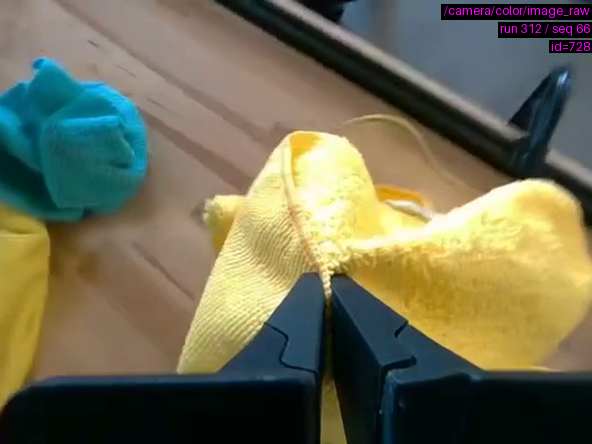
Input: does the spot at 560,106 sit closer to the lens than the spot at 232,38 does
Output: Yes
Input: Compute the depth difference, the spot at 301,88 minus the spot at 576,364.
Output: ~0.080 metres
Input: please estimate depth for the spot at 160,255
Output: ~0.324 metres
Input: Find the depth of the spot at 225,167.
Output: ~0.345 metres
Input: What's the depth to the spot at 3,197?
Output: ~0.294 metres
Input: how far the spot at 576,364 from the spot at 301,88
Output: ~0.306 metres
